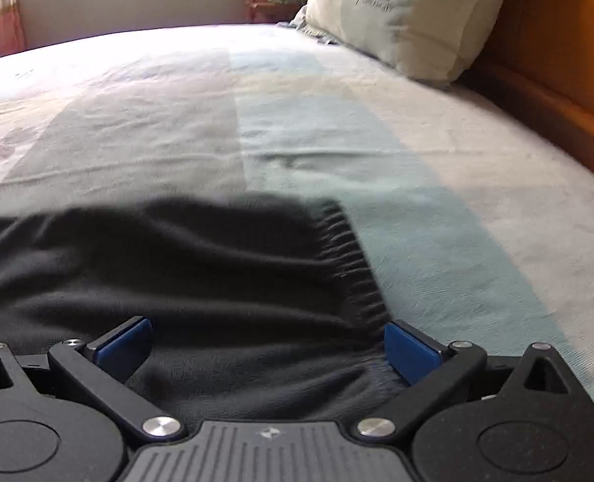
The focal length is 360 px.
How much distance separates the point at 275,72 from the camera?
1.814ft

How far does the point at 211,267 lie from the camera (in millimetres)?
182

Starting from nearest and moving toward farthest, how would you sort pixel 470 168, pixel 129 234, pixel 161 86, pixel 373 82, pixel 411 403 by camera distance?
pixel 411 403, pixel 129 234, pixel 470 168, pixel 161 86, pixel 373 82

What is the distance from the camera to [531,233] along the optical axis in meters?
0.252

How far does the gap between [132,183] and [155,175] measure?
0.021 meters

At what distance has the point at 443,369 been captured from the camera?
78mm

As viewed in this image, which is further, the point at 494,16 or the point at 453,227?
the point at 494,16

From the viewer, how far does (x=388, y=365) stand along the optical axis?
129mm

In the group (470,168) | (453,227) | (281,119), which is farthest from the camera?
(281,119)

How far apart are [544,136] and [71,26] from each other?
266.3 centimetres

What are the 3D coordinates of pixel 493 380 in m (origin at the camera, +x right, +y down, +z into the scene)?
(0.053, 0.037, 0.081)

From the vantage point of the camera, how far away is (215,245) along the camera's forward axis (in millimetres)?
187

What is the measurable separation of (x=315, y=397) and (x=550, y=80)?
2.117 ft

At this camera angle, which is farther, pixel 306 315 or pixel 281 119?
pixel 281 119

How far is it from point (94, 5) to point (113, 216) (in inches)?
100.05

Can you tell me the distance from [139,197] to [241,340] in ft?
0.493

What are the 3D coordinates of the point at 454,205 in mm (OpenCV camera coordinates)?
(127, -28, 273)

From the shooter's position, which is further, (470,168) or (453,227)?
(470,168)

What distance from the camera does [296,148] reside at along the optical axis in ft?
1.080

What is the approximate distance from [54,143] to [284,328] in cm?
33.7

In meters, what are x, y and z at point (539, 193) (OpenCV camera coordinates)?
(0.249, -0.047, 0.309)

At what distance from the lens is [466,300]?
192mm

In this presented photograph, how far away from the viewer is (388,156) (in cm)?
33.3
